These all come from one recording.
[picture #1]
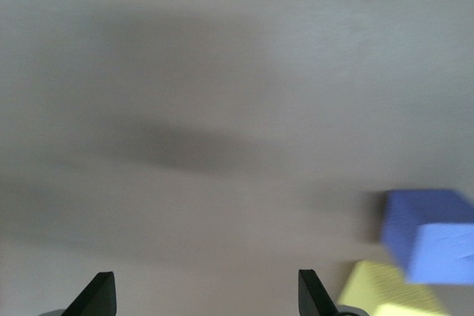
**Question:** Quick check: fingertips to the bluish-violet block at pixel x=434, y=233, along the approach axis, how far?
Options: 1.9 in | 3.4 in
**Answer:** 3.4 in

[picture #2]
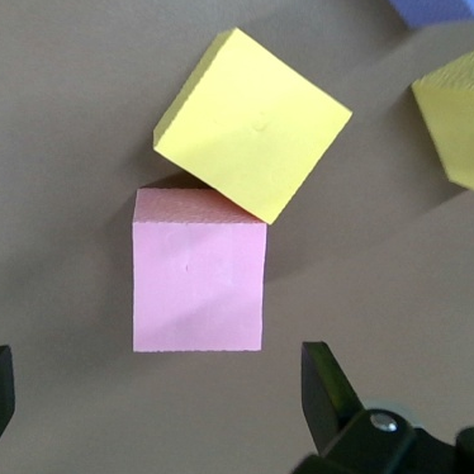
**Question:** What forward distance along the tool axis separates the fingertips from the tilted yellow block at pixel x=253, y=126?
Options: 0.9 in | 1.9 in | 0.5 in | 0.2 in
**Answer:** 1.9 in

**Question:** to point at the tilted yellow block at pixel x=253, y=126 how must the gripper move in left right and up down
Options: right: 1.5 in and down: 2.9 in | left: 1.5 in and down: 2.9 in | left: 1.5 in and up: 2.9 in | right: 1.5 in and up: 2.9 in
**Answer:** right: 1.5 in and up: 2.9 in

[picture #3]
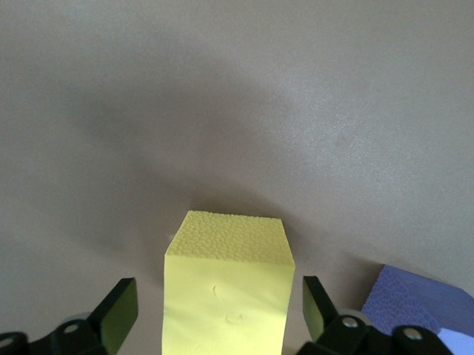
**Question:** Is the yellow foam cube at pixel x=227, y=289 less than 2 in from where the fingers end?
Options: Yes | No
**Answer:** Yes

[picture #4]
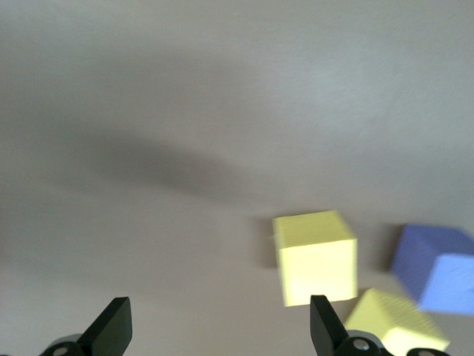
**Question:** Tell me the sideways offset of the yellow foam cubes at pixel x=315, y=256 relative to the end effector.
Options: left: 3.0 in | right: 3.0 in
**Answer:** right: 3.0 in

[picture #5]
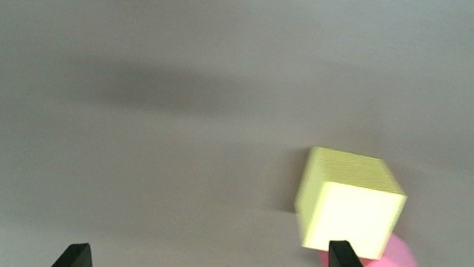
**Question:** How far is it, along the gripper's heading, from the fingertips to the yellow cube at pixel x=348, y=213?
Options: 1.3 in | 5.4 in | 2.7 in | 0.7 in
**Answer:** 5.4 in

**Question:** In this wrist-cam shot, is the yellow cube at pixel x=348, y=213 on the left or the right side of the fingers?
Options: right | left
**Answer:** right

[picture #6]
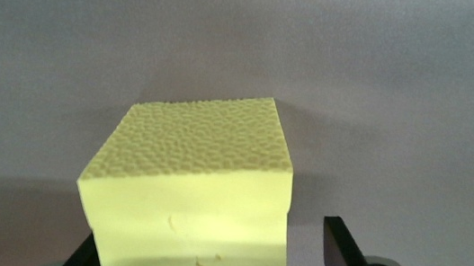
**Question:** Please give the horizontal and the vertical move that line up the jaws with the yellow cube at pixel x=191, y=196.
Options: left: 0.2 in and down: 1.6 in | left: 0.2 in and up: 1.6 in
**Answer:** left: 0.2 in and up: 1.6 in

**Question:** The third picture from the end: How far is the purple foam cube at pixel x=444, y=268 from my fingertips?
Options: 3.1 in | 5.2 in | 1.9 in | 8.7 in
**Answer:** 8.7 in

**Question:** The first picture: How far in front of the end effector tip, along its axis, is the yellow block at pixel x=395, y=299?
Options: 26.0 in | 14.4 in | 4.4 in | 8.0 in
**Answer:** 4.4 in

